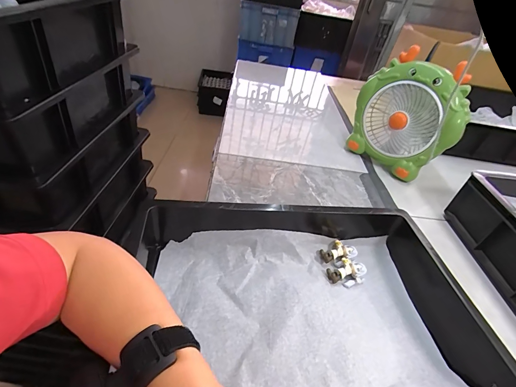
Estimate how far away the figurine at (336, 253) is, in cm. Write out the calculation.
Edge pixels: (320, 256), (355, 248)
True size ≈ 6.5 cm
Size in the image = √((355 - 320)² + (256 - 248)²) = 36 px
Focal length ≈ 280 px
Depth = focal length · true size / size in the image = 280 · 6.5 / 36 = 50.6 cm
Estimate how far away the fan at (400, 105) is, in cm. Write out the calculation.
Edge pixels: (444, 68), (376, 161)
True size ≈ 30.0 cm
Size in the image = √((444 - 376)² + (161 - 68)²) = 115 px
Depth = focal length · true size / size in the image = 280 · 30.0 / 115 = 73.0 cm
